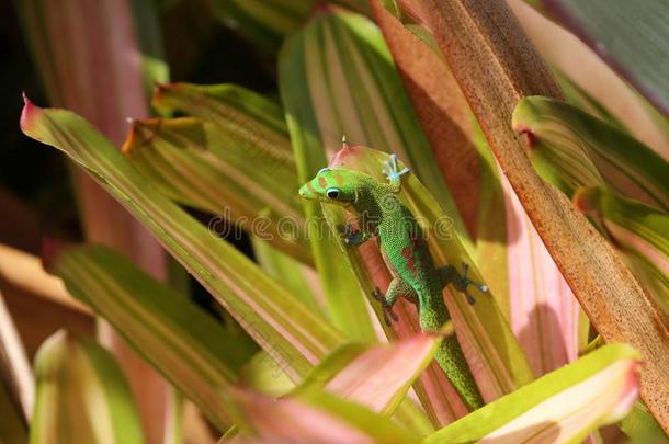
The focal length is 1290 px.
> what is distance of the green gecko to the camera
Around 37.8 centimeters.
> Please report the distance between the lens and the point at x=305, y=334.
About 37.7 centimeters.
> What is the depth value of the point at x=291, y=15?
Somewhere near 50.2 centimeters.
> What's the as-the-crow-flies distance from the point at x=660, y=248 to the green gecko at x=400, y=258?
That's roughly 9.1 centimeters.
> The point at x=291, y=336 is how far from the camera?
Roughly 37.3 centimeters from the viewpoint.
